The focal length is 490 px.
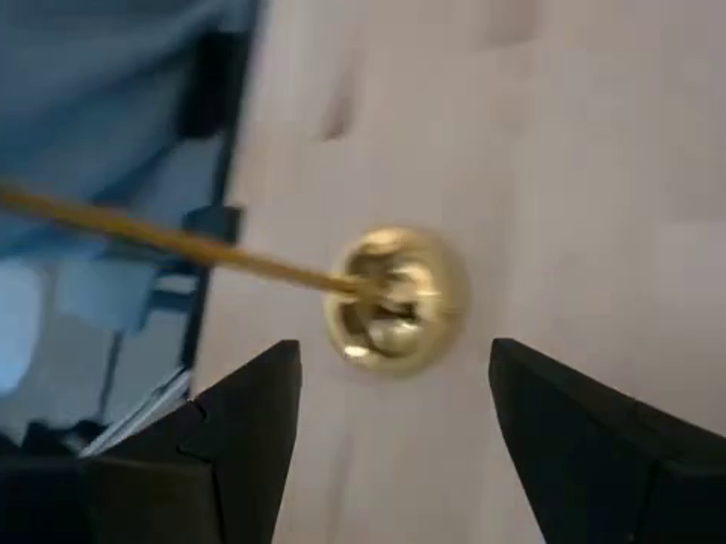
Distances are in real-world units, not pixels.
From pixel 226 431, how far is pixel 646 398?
142 millimetres

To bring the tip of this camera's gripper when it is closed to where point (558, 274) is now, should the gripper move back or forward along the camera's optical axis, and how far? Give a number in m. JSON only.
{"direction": "forward", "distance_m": 0.070}

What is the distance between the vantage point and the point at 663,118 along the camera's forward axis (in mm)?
168

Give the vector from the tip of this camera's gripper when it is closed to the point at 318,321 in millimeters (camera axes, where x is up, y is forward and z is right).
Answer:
(-6, 138, -30)

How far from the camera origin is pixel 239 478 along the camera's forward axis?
0.065 meters

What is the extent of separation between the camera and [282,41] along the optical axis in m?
0.316

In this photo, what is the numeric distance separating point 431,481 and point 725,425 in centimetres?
10.0

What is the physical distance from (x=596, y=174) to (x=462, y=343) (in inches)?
3.15

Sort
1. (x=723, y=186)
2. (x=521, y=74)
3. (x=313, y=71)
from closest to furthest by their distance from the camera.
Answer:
(x=723, y=186) < (x=521, y=74) < (x=313, y=71)

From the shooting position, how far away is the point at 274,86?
0.312 meters

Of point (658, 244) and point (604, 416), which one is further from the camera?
point (658, 244)

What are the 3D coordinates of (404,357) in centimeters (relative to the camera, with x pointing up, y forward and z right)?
(-3.6, 20.9, 1.7)

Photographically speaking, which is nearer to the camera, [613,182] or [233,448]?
[233,448]

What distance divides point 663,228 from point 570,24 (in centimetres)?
9.2

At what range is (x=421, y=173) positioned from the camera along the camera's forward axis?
0.226 m

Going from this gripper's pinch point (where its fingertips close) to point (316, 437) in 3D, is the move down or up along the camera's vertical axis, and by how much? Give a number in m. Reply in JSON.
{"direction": "down", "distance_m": 0.060}

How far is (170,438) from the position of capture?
0.201 feet

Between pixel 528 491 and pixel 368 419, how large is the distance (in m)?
0.132

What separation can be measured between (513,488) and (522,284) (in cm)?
7.4

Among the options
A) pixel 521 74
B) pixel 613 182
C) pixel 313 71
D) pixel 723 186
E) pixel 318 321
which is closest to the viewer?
pixel 723 186

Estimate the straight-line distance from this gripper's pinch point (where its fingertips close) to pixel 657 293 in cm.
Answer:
10.1

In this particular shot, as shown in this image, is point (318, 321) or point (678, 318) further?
point (318, 321)

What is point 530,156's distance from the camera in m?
0.195

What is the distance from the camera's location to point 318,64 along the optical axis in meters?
0.288

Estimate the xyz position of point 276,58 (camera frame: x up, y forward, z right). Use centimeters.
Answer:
(14.0, 31.7, -5.7)

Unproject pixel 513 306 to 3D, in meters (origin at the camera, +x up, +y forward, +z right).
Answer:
(-0.013, 0.187, 0.057)

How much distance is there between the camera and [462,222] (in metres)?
0.208
